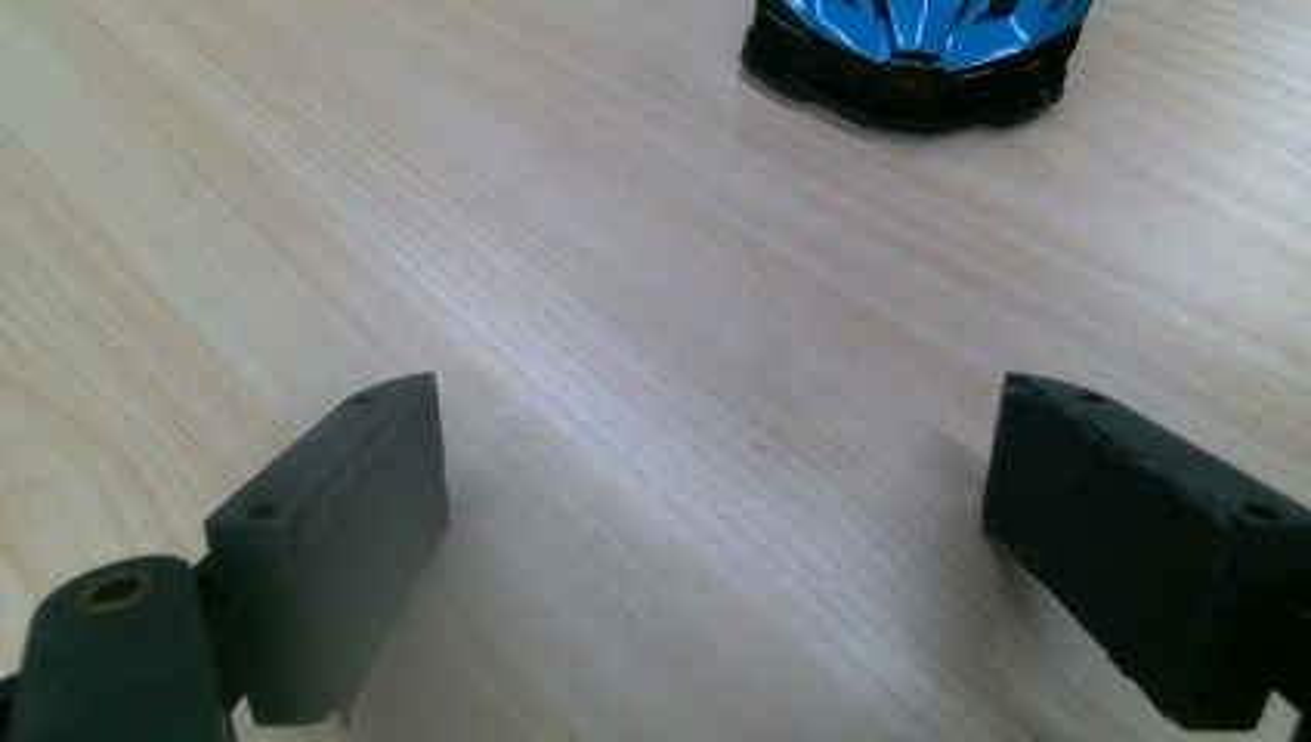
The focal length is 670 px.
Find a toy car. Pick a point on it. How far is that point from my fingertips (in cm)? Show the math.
Where the fingertips would meet: pixel (707, 409), depth ≈ 11.2 cm
Toy car: pixel (926, 66), depth ≈ 12.7 cm
Forward = object depth − fingertip depth = 12.7 − 11.2 = 1.5 cm
Right of the fingertips ≈ 4.3 cm
Down from the fingertips ≈ -6.4 cm
Total distance = √(forward² + right² + down²) = √(1.5² + 4.3² + (-6.4)²) = 7.9 cm
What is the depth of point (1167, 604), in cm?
6.3
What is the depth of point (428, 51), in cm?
15.4
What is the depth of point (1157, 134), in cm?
13.9
